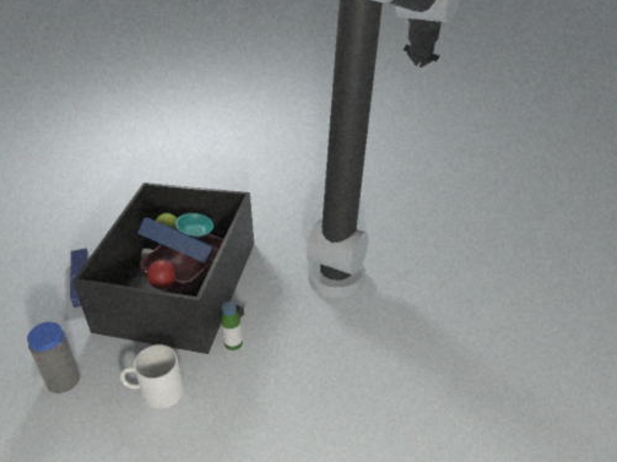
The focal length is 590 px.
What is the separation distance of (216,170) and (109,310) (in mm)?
746

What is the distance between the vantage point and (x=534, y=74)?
7.895ft

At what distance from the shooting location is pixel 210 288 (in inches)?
50.11

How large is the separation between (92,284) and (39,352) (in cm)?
18.4

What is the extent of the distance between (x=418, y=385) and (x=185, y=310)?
504mm

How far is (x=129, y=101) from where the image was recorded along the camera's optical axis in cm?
234.9

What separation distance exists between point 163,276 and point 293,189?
644 mm

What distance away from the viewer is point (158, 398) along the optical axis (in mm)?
1175

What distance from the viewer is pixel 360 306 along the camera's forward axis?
1432mm

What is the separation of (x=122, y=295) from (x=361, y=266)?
0.586 metres

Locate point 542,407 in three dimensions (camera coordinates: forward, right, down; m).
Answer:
(1.222, 0.445, 0.342)

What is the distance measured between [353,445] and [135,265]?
749 mm

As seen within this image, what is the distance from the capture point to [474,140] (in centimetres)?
203.0

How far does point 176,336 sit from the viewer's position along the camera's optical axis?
1.296m

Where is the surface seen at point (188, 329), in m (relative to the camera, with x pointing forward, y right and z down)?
(1.271, -0.262, 0.215)

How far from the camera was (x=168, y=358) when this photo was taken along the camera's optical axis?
122.4cm

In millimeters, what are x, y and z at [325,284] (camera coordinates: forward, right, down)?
(1441, 38, 130)

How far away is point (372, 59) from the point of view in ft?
3.893
